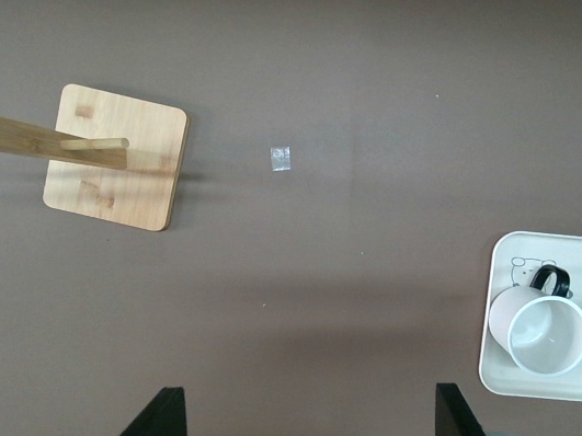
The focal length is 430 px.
Can you tell me the distance from the gripper's fingers to the small pale scrap? Answer in a sentence.
Answer:
The gap is 42.3 centimetres.
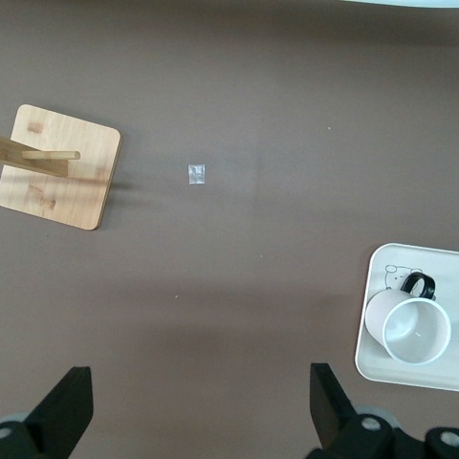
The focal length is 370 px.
Can you tell me the distance from the gripper's fingers to the small pale scrap? Answer in a sentence.
Answer:
The gap is 44.0 centimetres.
